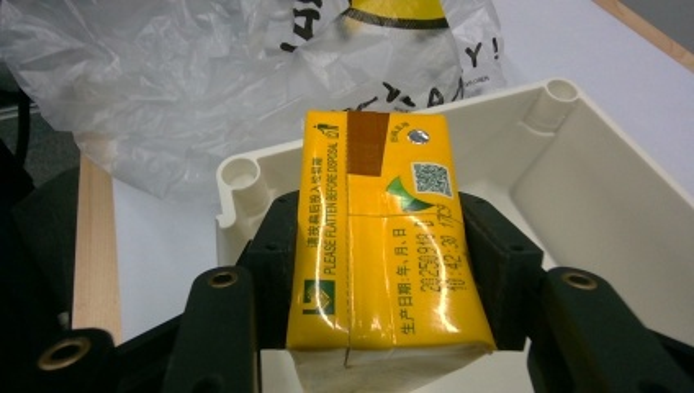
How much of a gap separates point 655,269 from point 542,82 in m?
0.11

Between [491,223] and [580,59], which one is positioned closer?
[491,223]

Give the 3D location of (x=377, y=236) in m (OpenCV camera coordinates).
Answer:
(0.007, 0.010, 0.084)

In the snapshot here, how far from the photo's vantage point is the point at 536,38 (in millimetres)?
348

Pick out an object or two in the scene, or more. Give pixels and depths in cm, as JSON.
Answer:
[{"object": "yellow drink carton", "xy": [385, 246], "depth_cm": 8.2}]

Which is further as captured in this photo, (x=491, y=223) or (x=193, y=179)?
(x=193, y=179)

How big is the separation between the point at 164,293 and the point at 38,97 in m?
0.13

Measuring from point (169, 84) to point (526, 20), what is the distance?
35.1cm

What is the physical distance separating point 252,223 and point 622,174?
0.594 feet

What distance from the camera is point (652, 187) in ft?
0.53

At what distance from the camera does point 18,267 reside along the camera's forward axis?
0.28 meters

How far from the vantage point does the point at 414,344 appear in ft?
0.23

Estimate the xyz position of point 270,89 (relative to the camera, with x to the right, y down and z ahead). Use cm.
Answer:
(-4.1, -5.8, 19.3)

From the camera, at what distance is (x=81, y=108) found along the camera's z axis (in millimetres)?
196

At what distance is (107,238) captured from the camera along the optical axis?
0.24 m

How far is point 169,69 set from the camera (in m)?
0.20

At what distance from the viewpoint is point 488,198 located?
0.24 metres

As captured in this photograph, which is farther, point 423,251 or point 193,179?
point 193,179
